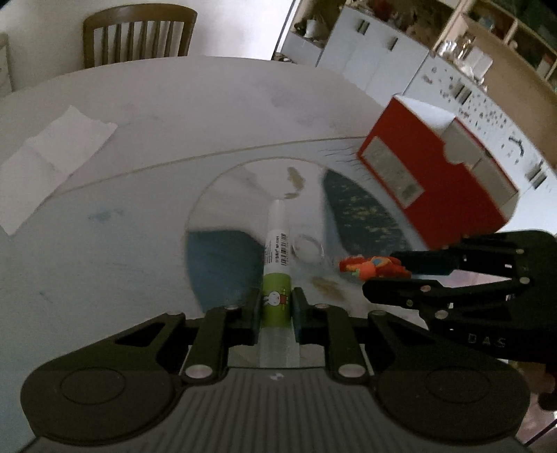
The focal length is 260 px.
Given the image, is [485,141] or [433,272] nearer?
[433,272]

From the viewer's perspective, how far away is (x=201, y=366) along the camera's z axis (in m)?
0.062

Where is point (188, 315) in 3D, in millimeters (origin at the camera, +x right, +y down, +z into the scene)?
(-61, 59, 167)

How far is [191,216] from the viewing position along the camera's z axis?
0.213m

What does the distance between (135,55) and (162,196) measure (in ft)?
3.327

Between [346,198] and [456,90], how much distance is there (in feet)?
6.374

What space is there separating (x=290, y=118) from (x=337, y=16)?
9.165ft

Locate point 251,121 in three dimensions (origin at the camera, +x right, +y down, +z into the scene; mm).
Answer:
(-33, -144, 321)

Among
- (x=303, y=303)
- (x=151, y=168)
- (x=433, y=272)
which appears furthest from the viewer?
(x=151, y=168)

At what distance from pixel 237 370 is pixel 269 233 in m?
0.129

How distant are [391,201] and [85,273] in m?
0.347

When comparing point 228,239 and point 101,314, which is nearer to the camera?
point 101,314

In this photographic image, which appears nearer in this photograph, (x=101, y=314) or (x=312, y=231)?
(x=101, y=314)

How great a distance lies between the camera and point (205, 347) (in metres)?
0.073

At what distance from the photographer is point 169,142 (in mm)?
253

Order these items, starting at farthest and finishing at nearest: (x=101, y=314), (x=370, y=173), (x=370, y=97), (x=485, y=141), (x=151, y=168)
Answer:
(x=485, y=141) > (x=370, y=97) > (x=370, y=173) > (x=151, y=168) > (x=101, y=314)

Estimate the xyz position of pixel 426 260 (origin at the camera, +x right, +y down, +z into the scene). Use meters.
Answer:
(0.120, 0.024, 0.182)

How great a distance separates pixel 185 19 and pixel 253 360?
110.3 centimetres

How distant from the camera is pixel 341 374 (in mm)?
57

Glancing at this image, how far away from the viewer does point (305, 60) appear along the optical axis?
7.913 ft

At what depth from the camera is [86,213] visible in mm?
178

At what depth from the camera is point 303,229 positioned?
0.803ft

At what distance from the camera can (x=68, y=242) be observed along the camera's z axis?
159mm
